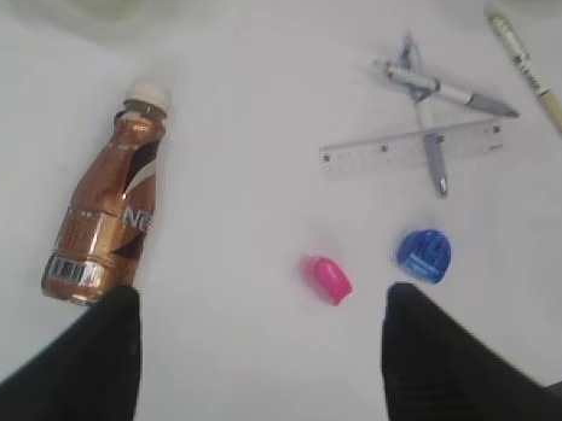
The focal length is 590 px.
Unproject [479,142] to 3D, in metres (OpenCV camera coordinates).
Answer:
(0.172, -0.059, 0.525)

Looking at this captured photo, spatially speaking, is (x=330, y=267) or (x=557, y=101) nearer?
(x=330, y=267)

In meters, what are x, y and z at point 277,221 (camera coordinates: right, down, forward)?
(-0.003, 0.009, 0.473)

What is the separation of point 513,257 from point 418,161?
114 millimetres

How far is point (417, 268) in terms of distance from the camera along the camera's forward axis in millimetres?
482

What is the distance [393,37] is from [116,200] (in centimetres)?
28.9

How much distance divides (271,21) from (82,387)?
453mm

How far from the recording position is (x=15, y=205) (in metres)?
0.425

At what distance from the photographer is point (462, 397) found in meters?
0.083

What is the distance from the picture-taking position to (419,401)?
0.101 metres

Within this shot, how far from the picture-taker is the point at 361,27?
51.8 centimetres

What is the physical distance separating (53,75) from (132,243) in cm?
15.5

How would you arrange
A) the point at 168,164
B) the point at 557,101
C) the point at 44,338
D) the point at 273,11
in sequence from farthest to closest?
the point at 557,101 → the point at 273,11 → the point at 168,164 → the point at 44,338

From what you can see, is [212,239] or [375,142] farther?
[375,142]

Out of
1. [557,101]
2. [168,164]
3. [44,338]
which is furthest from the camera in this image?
[557,101]

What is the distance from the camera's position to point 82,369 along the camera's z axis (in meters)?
0.087

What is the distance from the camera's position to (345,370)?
0.471 metres

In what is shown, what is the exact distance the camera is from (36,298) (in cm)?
42.1

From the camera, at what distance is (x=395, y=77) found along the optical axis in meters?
0.498

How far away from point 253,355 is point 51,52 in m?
0.278

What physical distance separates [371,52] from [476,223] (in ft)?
0.565

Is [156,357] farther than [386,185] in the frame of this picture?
No

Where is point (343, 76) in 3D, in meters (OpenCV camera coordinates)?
(0.054, -0.115, 0.506)
